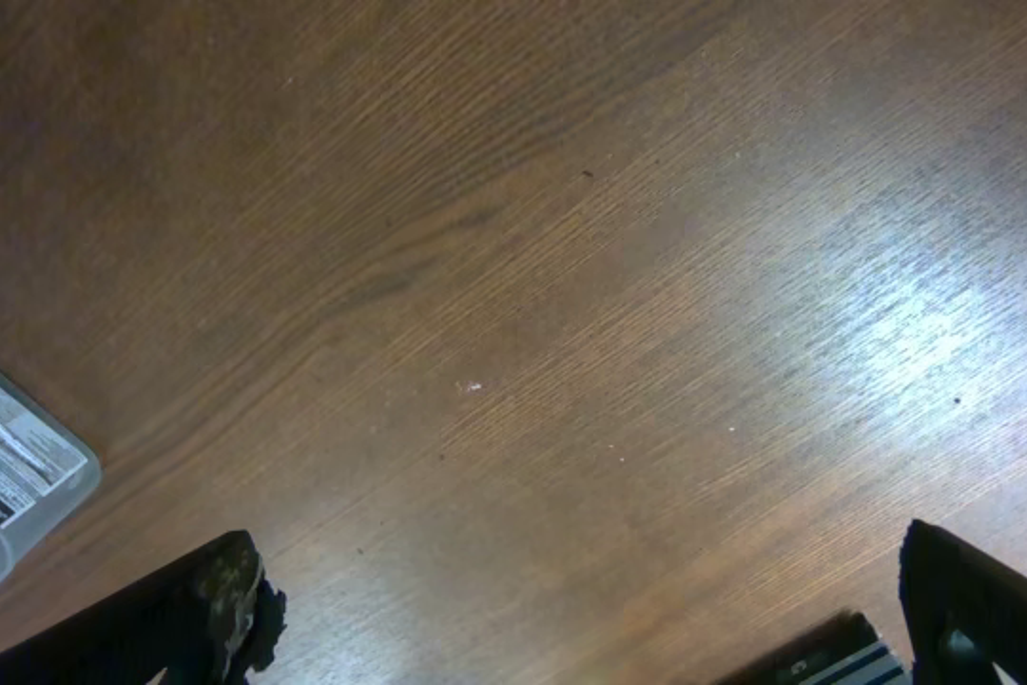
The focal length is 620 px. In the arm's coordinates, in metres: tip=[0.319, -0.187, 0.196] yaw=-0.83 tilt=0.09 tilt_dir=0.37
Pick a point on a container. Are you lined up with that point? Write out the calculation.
Container: pixel (27, 474)
Going straight down, the gripper lands at: (544, 267)
Gap right in the picture ≈ -0.236 m
Gap up in the picture ≈ -0.088 m
Picture right, in the arm's axes = (cos(yaw), sin(yaw)) = (cos(-0.83), sin(-0.83)) = (0.675, -0.738)
Picture up, in the arm's axes = (-sin(yaw), cos(yaw)) = (0.738, 0.675)
Move = gap right * picture right + gap up * picture up = -0.236 * (0.675, -0.738) + (-0.088) * (0.738, 0.675) = (-0.224, 0.115) m
Goal = tip + move = (0.319, -0.187) + (-0.224, 0.115) = (0.095, -0.072) m
Distance to move = sqrt((-0.224)^2 + 0.115^2) = 0.252 m
Lined up (within 0.02 m)? 0.252 >= 0.02, so no
